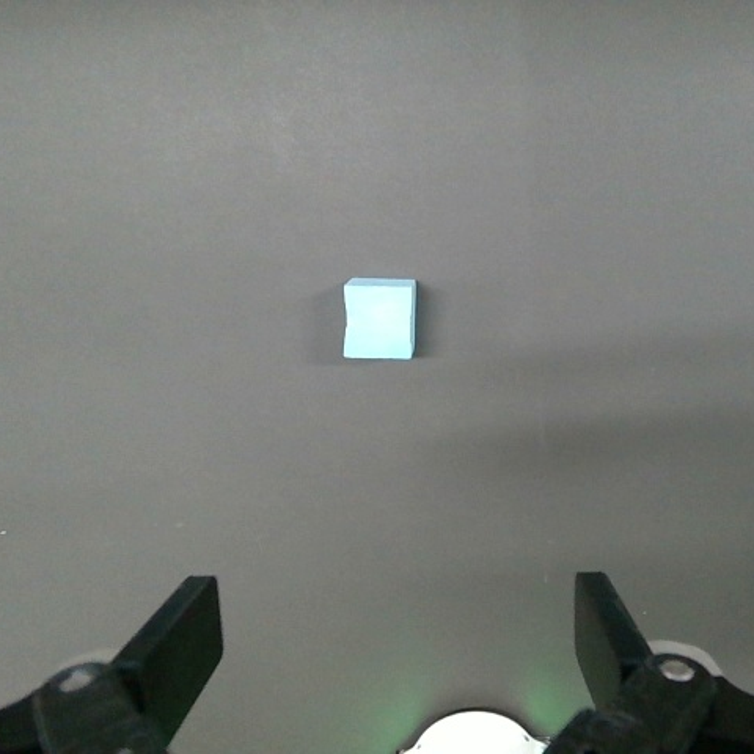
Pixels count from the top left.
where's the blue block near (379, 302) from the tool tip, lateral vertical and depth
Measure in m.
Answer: left 0.039, up 0.099, forward 0.353
